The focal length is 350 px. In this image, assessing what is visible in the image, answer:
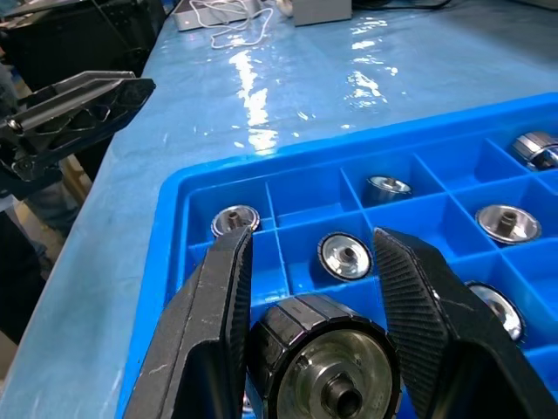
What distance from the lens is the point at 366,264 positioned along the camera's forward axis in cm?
19.9

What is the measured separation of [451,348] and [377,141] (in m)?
0.20

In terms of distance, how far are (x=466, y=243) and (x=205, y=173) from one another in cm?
16.8

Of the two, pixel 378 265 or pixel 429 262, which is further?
pixel 378 265

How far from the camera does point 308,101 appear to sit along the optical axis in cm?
43.1

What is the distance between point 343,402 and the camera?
0.244 ft

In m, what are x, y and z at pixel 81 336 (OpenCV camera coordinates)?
(-0.121, 0.078, 0.211)

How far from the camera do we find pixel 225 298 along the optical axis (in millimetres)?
69

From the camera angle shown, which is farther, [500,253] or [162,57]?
[162,57]

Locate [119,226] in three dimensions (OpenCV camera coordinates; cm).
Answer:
(-13.4, 1.3, 29.3)

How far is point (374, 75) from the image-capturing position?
468 mm

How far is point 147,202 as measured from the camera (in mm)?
314

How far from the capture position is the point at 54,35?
0.80m

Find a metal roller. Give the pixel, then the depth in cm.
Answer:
[327,371], 7.6 cm

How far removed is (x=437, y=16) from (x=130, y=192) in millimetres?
644

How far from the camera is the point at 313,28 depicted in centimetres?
69.3

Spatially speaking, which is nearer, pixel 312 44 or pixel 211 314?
pixel 211 314

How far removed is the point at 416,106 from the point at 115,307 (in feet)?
1.17
